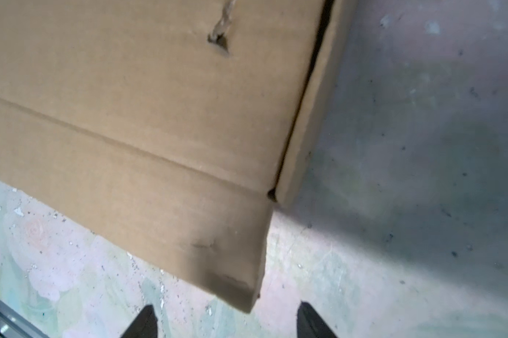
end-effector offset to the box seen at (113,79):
45 millimeters left / 75 millimeters up / 43 millimeters forward
